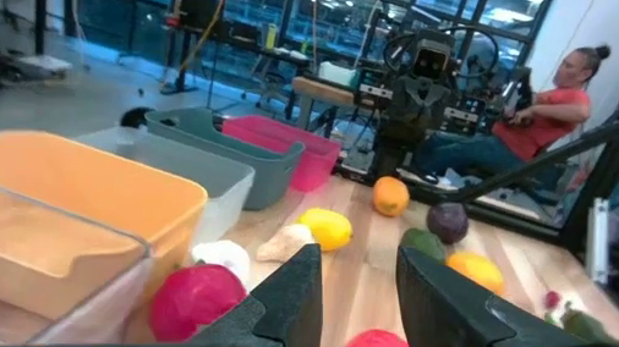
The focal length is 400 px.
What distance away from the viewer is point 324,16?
4.194m

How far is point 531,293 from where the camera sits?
50.2cm

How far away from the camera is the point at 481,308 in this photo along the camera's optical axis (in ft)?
0.219

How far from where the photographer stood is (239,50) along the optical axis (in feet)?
14.455

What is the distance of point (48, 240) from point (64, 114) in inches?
132.35

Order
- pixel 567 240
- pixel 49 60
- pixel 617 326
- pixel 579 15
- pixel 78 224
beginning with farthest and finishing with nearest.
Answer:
pixel 49 60
pixel 579 15
pixel 567 240
pixel 617 326
pixel 78 224

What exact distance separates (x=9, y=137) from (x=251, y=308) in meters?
0.409

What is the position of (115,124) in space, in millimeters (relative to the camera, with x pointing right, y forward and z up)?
(-1473, 3078, 374)

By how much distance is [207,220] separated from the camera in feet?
1.289

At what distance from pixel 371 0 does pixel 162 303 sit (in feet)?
14.098

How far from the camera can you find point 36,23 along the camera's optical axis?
3909mm

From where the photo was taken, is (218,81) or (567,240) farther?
(218,81)

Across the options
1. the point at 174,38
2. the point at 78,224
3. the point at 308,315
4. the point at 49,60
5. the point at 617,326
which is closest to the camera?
the point at 308,315

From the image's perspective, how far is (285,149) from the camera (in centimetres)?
65.0

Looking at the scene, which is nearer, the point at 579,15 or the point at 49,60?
the point at 579,15

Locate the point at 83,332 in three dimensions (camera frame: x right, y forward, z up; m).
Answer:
(-0.099, 0.173, -0.070)

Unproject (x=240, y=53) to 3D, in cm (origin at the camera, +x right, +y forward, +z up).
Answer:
(-74.9, 441.8, 130.7)

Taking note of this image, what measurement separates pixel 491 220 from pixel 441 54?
342mm

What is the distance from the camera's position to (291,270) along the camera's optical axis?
8.7 centimetres

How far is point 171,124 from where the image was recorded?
2.024 ft

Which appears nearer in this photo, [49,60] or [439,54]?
[439,54]

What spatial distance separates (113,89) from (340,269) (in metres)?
4.402

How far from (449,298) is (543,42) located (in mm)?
4461
